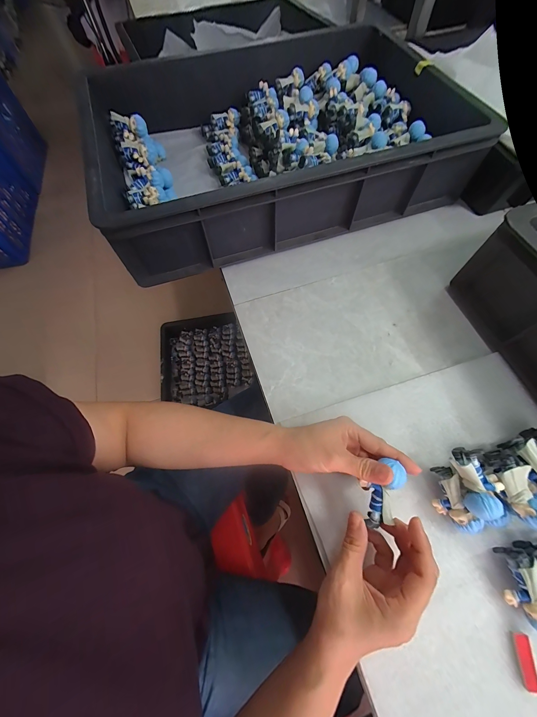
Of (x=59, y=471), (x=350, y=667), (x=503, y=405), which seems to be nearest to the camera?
(x=59, y=471)

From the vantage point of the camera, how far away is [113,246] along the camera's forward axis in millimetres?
324

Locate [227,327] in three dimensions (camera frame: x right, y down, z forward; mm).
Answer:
(-184, -139, 1178)

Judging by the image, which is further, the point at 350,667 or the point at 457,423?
the point at 457,423

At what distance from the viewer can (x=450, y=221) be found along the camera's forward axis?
479 millimetres

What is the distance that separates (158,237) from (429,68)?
1.857ft

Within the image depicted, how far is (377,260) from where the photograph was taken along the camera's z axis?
43.3 centimetres

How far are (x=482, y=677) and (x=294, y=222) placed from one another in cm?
54.3

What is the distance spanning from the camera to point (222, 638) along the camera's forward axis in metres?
0.39

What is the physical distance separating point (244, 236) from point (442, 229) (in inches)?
14.04

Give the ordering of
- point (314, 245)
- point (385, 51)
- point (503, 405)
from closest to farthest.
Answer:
point (503, 405) → point (314, 245) → point (385, 51)

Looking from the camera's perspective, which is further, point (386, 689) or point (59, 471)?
point (386, 689)

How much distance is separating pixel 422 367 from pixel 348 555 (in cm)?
24.6

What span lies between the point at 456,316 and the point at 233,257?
0.35 m

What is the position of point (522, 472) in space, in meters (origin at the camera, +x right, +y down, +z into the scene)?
(0.240, 0.108, 0.250)

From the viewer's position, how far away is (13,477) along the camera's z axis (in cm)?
16.3

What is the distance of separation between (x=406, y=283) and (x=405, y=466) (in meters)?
0.29

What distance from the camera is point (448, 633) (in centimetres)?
24.6

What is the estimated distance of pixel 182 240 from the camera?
0.35 m

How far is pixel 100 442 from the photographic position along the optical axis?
10.17 inches

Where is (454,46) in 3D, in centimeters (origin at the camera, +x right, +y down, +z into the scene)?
(44.1, -73.6, 62.4)

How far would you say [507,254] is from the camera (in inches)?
12.79

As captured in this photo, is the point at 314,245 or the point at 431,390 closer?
the point at 431,390
